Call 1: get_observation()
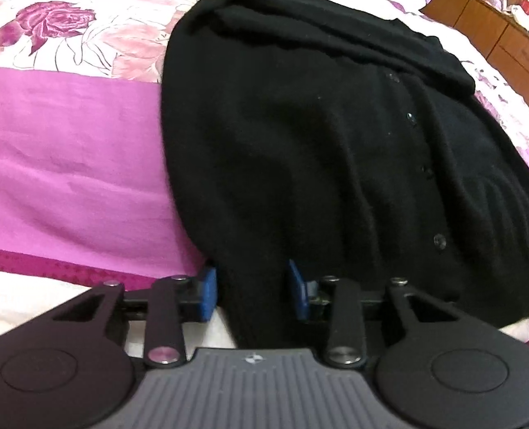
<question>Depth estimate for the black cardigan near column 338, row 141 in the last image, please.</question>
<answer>0.186m</answer>
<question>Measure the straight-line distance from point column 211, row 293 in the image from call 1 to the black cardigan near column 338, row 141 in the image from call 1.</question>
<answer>0.127m</answer>
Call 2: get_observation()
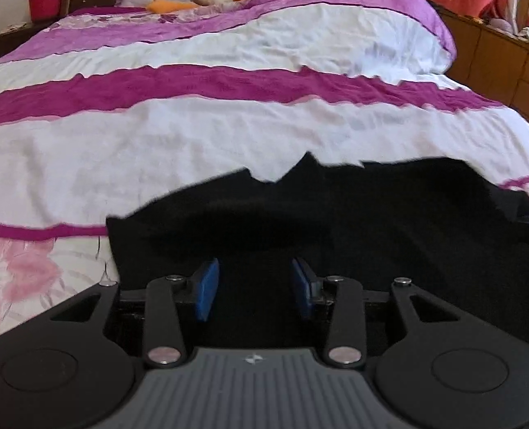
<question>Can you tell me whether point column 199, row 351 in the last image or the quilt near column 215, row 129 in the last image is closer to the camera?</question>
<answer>point column 199, row 351 in the last image</answer>
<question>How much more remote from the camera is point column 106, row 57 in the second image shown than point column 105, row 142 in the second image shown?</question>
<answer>0.252m</answer>
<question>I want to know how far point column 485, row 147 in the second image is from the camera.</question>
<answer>0.383m</answer>
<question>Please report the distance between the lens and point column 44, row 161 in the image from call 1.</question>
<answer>0.131m</answer>
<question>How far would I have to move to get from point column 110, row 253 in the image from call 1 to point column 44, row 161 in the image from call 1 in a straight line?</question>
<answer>0.064m</answer>
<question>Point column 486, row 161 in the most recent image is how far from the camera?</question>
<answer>0.348m</answer>
